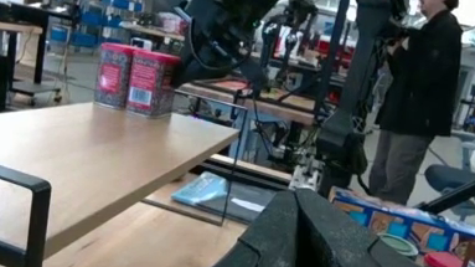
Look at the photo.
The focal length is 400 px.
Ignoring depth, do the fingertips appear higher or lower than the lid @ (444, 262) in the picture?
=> In the picture, the fingertips appear higher than the lid @ (444, 262).
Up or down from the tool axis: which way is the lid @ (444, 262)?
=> You'd move down.
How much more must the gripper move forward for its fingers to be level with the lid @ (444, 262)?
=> Around 27.7 cm to go.
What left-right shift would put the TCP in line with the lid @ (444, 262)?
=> Should be 20.4 cm to the right.
